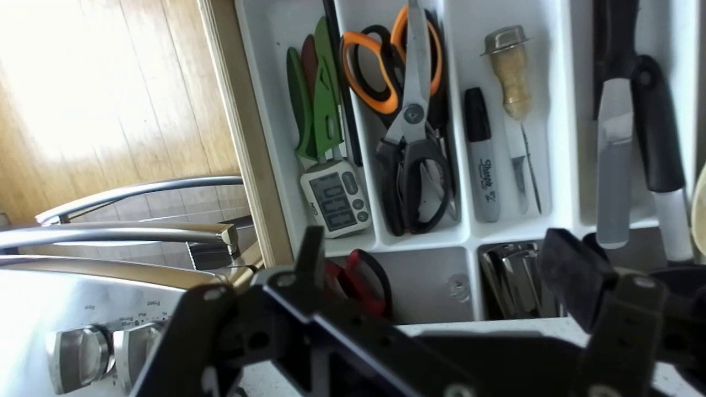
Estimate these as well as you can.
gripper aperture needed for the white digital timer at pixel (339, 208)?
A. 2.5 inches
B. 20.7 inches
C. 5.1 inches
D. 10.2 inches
A. 2.5 inches
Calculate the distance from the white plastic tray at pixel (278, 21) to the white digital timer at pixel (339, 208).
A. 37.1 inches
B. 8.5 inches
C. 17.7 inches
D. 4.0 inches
B. 8.5 inches
